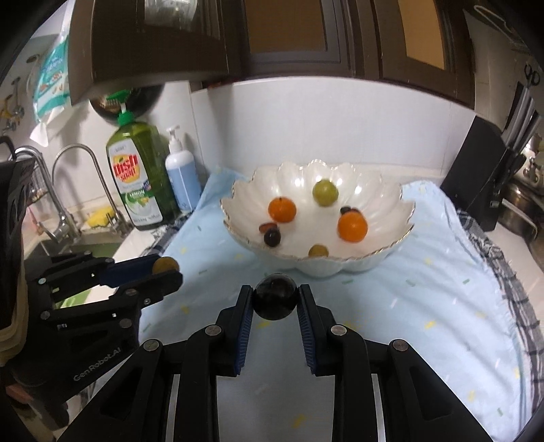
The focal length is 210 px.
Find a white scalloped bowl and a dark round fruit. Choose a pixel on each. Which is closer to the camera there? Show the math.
White scalloped bowl: pixel (401, 231), depth ≈ 22.9 cm
Dark round fruit: pixel (275, 301), depth ≈ 10.8 cm
Depths: 10.8 < 22.9
Closer: dark round fruit
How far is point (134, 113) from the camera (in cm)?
32.8
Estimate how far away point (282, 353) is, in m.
0.18
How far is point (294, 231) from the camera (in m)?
0.33
